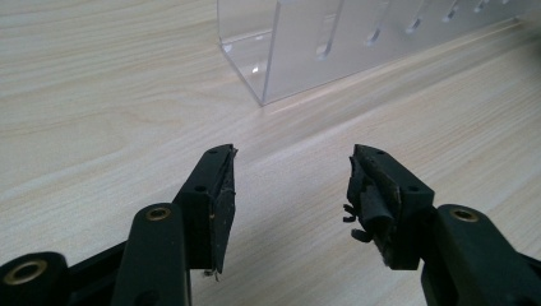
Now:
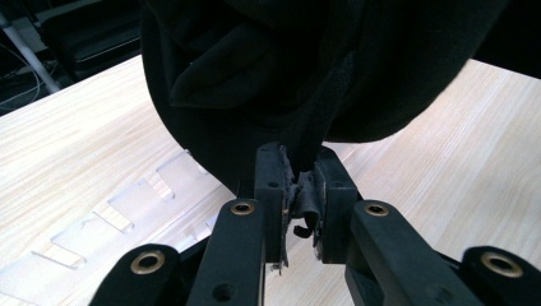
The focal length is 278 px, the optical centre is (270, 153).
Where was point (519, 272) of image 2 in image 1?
on the gripper
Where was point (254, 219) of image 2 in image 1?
on the gripper
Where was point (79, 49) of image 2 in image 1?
out of view
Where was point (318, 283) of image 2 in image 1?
[480, 110]
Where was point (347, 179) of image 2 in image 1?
on the gripper
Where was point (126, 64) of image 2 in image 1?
out of view
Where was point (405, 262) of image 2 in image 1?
on the gripper
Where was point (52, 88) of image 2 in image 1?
out of view
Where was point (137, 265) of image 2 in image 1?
on the gripper
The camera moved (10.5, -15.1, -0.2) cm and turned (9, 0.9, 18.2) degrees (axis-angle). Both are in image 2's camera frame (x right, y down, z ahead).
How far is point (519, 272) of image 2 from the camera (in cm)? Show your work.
Same point in image 1: it moves with the camera, so can't triangulate
Depth ≈ 5.3 cm
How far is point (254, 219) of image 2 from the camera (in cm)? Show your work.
Same point in image 1: it moves with the camera, so can't triangulate
Depth ≈ 6.8 cm
